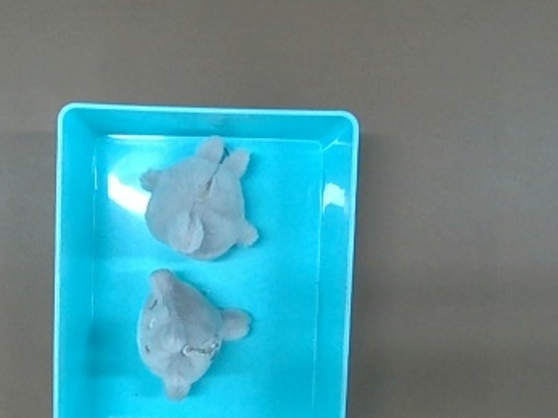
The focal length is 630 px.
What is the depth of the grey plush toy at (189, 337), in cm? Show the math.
Physical size ≈ 7.9 cm
Opposite edges: (148, 298), (212, 359)
Apparent size = √((212 - 148)² + (359 - 298)²) = 88 px
Distance from the camera = focal length × physical size / apparent size = 630 × 7.9 / 88 = 56.6 cm
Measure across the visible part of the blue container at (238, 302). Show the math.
Physical size ≈ 24.7 cm
Opposite edges: (56, 297), (350, 306)
Apparent size = √((350 - 56)² + (306 - 297)²) = 294 px
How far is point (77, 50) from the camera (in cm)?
59.1
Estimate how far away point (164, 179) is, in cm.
55.2
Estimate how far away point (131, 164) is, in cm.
60.1
